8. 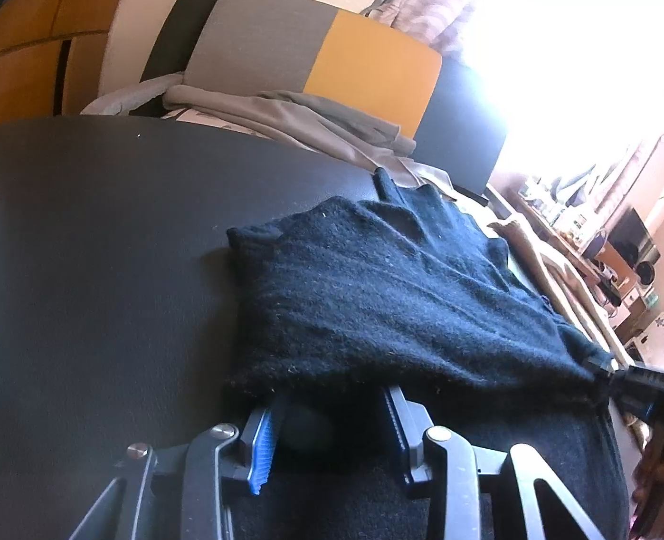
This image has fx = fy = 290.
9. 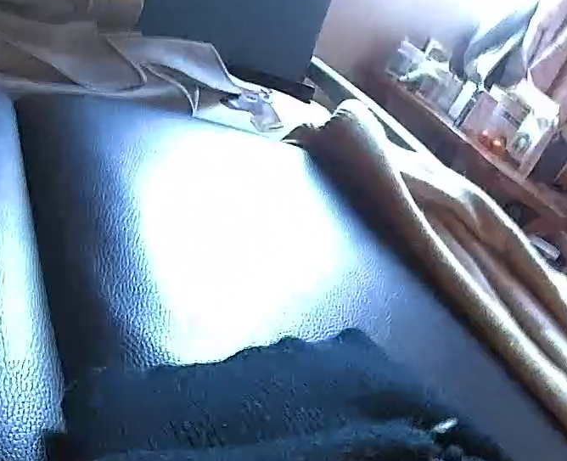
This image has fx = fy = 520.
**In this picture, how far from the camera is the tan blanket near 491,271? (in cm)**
40.6 cm.

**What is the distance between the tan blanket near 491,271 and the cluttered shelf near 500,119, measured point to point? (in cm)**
Best guess: 115.9 cm.

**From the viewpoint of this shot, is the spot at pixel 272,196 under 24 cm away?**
no

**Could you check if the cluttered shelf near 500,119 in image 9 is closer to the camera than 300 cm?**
yes

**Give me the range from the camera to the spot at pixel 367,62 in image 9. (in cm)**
Maybe 144.3 cm.

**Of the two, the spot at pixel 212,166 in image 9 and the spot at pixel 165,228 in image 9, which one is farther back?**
The spot at pixel 212,166 in image 9, it's more distant.

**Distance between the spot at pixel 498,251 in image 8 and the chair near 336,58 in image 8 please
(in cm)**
About 76.5 cm, straight-line.

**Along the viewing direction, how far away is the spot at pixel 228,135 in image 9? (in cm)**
Somewhere near 39.8 cm.

